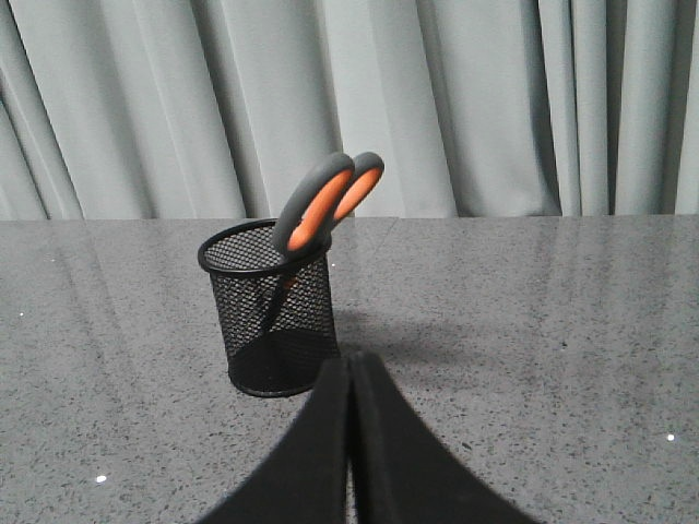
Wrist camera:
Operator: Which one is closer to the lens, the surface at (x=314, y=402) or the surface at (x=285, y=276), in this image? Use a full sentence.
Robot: Between the surface at (x=314, y=402) and the surface at (x=285, y=276), the one closer to the camera is the surface at (x=314, y=402).
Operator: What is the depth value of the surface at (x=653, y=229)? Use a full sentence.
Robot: The distance between the lens and the surface at (x=653, y=229) is 53.0 cm.
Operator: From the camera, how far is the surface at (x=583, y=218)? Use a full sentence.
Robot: The z-distance from the camera to the surface at (x=583, y=218) is 57.8 cm.
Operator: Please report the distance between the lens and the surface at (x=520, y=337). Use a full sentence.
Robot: In camera coordinates, the surface at (x=520, y=337) has a depth of 39.1 cm.
